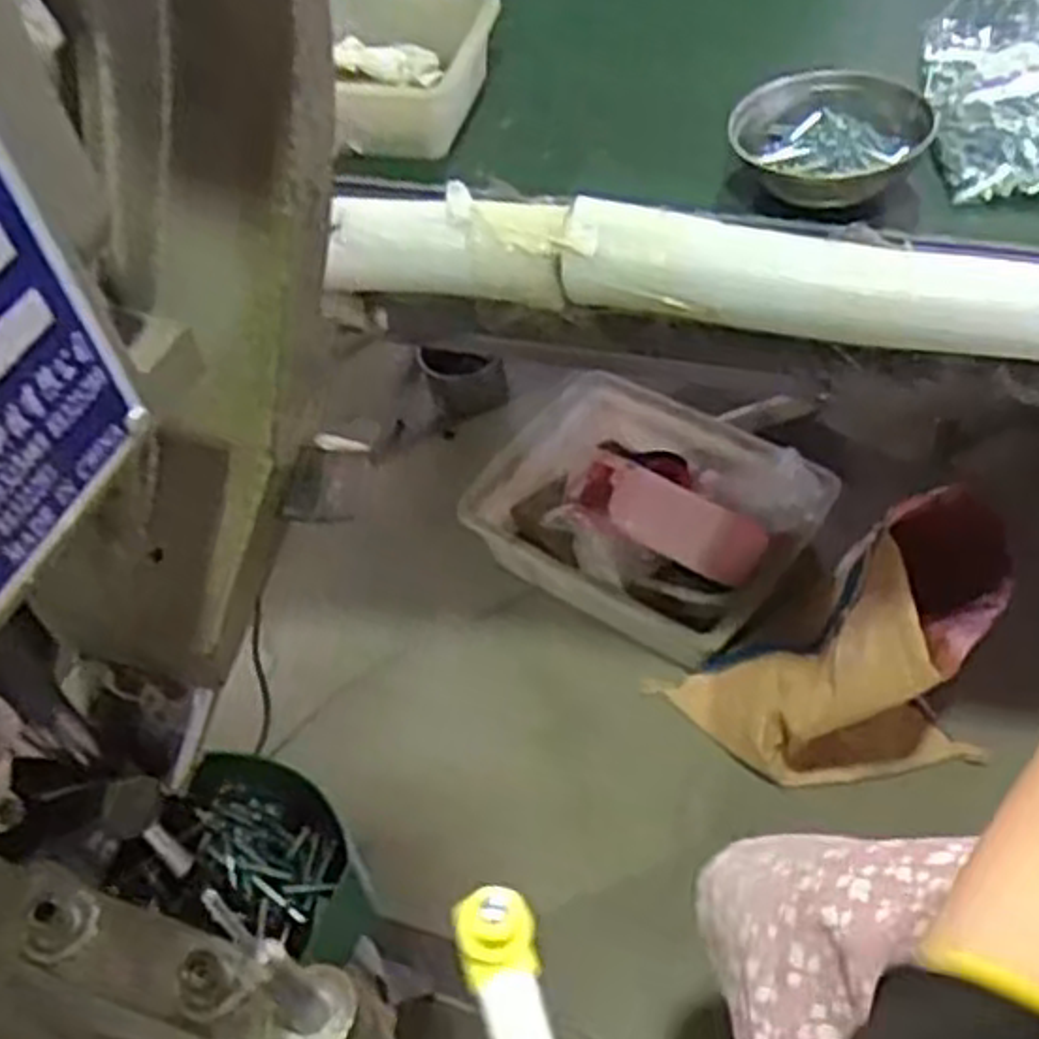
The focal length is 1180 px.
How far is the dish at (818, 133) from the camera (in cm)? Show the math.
Opposite edges: (727, 139), (934, 139)
Real size ≈ 15.9 cm
Size in pixels = 934 - 727 = 207 px
Depth = focal length · real size / size in pixels = 1180 · 15.9 / 207 = 90.6 cm
